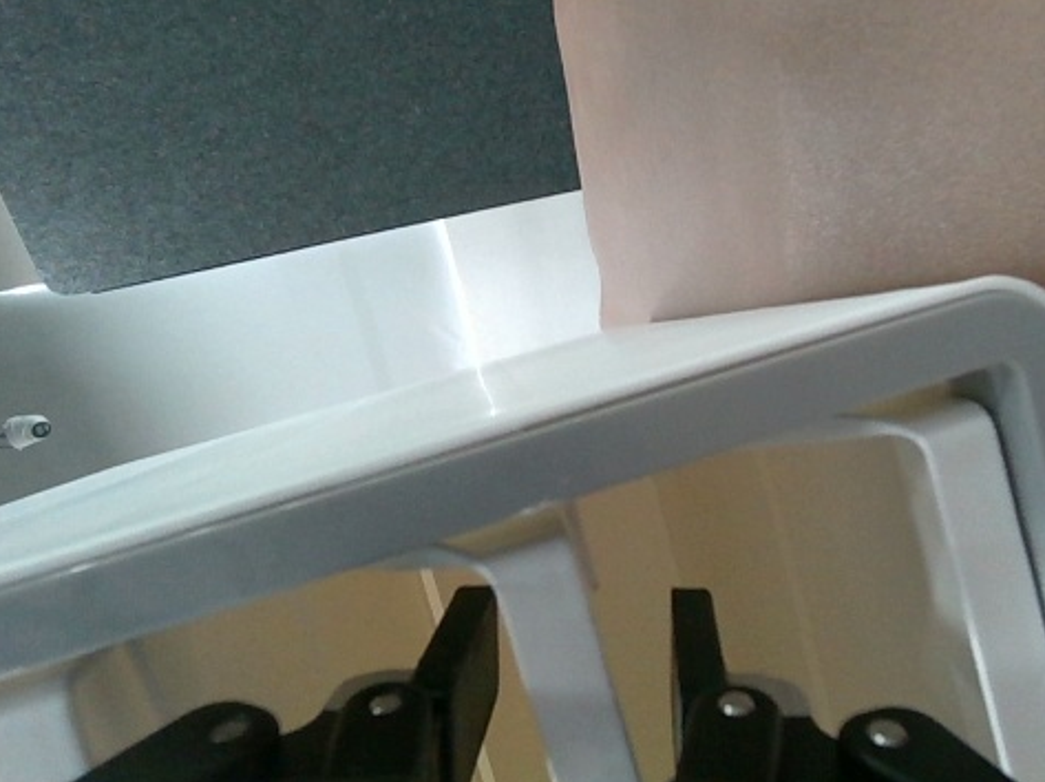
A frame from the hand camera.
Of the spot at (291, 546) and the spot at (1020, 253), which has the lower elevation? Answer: The spot at (1020, 253)
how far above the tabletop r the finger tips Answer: 9.1 centimetres
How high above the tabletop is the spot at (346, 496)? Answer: 11.5 centimetres
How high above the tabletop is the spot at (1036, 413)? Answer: 1.9 centimetres
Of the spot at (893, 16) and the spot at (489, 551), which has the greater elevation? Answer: The spot at (489, 551)
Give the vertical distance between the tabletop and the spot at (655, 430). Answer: 7.6 centimetres
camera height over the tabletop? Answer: 9.7 centimetres
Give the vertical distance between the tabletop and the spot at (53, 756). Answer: 15.9 centimetres
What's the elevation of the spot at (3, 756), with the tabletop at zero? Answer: 16.4 centimetres
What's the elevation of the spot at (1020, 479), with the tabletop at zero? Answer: 2.1 centimetres
